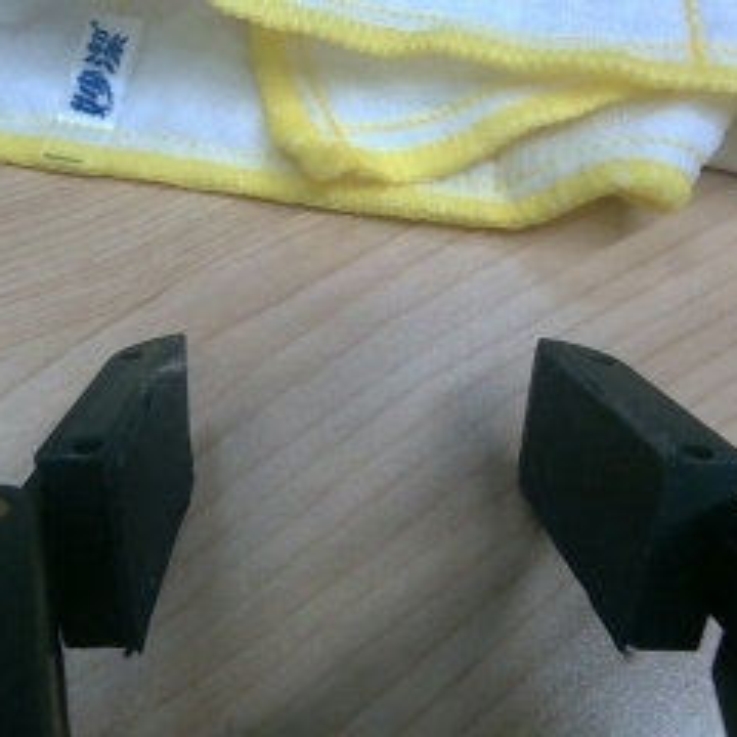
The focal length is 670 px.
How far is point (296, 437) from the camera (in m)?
0.110
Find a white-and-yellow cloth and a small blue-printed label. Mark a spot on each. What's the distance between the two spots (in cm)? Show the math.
White-and-yellow cloth: at (480, 115), depth ≈ 12.8 cm
Small blue-printed label: at (99, 78), depth ≈ 14.3 cm
Difference in the image plane ≈ 7.9 cm
Depth difference = 14.3 − 12.8 = 1.5 cm
Straight-line distance = √(difference in the image plane² + depth difference²) = √(7.9² + 1.5²) = 8.0 cm
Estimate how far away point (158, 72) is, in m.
0.144
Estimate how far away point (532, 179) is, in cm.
12.7
